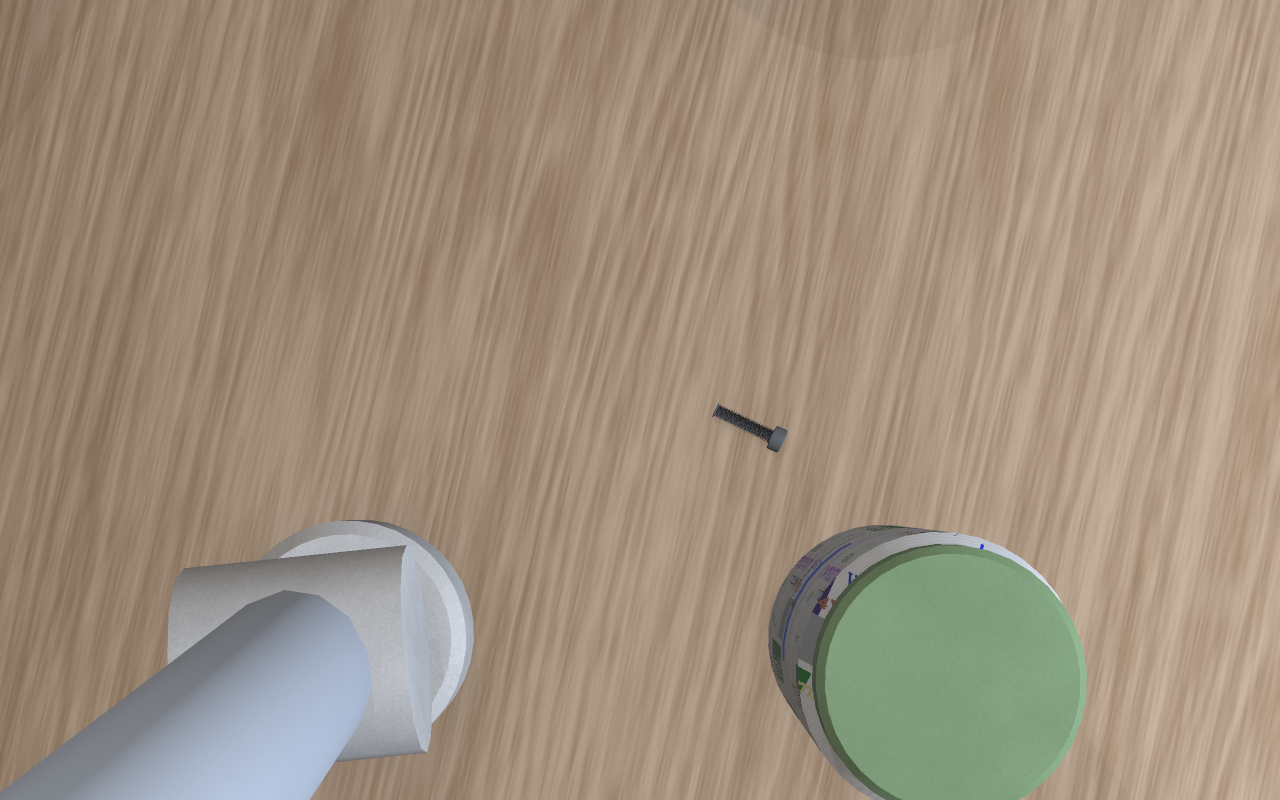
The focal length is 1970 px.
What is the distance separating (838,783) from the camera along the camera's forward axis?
0.612m

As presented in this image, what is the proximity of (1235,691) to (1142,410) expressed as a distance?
9.2 centimetres

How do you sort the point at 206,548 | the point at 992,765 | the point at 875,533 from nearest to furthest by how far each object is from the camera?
the point at 992,765
the point at 875,533
the point at 206,548

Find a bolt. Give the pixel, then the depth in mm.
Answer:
(750, 426), 612 mm

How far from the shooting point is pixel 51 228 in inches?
24.46

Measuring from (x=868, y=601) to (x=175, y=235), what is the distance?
0.270 m

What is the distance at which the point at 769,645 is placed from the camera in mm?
602

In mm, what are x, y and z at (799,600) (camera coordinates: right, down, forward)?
(43, 54, 533)

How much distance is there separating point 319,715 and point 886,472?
25.6cm

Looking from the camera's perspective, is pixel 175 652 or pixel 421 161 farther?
pixel 421 161

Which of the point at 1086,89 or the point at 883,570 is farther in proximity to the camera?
the point at 1086,89

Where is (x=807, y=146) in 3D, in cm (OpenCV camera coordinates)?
(5.3, -8.0, 62.2)

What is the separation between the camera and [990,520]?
61.6 centimetres

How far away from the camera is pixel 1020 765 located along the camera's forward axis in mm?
468

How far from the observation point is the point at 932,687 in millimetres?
469

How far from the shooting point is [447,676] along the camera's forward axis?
58.0cm

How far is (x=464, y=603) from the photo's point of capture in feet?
1.953

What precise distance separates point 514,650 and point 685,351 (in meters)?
0.107
